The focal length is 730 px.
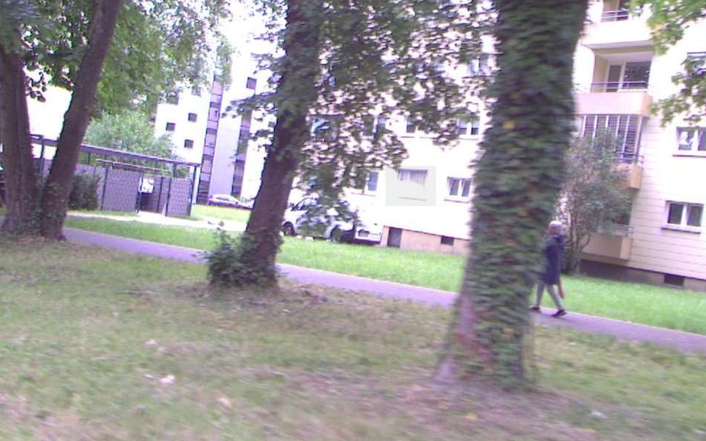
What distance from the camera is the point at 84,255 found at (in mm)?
14759

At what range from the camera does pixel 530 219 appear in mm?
5582

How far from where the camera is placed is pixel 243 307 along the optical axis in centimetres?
1058

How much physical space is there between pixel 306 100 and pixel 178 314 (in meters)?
3.06

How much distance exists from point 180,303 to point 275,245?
215 cm

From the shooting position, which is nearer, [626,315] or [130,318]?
[130,318]

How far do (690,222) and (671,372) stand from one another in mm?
18611

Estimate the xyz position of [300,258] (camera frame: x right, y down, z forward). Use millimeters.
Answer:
(-1404, 1018, 20643)

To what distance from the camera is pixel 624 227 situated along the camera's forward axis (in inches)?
1099

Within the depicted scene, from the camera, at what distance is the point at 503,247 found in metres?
5.62

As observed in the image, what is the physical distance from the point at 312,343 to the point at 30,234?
8949 mm

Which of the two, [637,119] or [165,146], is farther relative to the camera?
[165,146]

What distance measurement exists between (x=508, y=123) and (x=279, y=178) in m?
6.93

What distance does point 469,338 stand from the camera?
18.8 ft

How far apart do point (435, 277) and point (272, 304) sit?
8678 millimetres

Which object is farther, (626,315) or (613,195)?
(613,195)

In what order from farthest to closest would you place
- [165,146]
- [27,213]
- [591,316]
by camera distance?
[165,146] → [27,213] → [591,316]

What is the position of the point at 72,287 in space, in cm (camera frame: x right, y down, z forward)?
(-371, 86, 1021)

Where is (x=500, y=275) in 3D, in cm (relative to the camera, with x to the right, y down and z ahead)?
(115, 41, 563)

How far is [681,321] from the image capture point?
1420 cm

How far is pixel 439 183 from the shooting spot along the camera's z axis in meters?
32.5

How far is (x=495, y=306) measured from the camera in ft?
18.5

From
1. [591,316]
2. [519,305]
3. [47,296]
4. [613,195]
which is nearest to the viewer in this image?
[519,305]
